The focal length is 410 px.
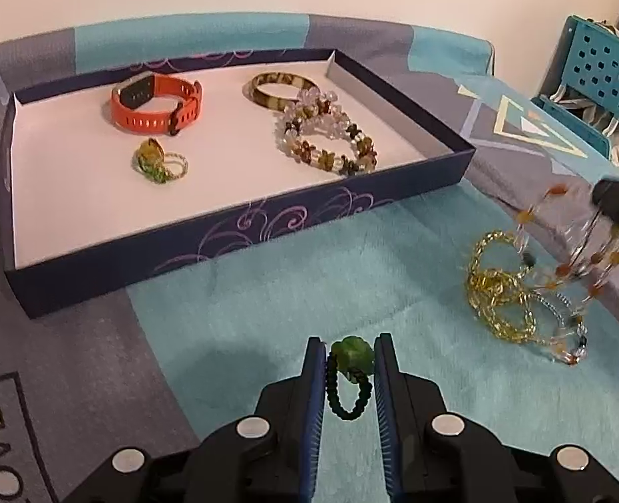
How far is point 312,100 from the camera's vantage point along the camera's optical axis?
0.957 feet

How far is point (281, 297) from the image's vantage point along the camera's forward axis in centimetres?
19.0

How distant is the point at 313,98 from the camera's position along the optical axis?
11.54 inches

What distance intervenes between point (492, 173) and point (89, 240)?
0.969 feet

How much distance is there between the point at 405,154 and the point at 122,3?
299 millimetres

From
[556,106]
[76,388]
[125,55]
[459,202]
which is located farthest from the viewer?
[556,106]

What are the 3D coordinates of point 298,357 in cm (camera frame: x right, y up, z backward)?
(-0.5, -4.5, -17.0)

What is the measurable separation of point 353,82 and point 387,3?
20.2cm

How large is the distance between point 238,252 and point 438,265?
0.367 feet

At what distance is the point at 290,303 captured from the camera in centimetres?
18.9

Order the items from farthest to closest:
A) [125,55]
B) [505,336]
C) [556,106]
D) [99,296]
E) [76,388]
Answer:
[556,106]
[125,55]
[505,336]
[99,296]
[76,388]

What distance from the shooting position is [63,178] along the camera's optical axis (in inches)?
8.43

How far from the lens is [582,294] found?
0.231 metres

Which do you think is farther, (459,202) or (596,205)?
(459,202)

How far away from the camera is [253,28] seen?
0.380 m

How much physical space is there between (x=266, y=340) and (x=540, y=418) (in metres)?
0.136

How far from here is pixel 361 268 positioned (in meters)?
0.213

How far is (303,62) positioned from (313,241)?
0.221m

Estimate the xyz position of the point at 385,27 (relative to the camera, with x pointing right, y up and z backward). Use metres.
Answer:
(0.094, 0.291, -0.468)

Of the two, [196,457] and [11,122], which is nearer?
[196,457]

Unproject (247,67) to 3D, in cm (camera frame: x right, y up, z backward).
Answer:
(-5.6, 16.0, -33.0)

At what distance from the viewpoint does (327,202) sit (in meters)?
0.218

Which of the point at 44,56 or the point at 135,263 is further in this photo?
the point at 44,56
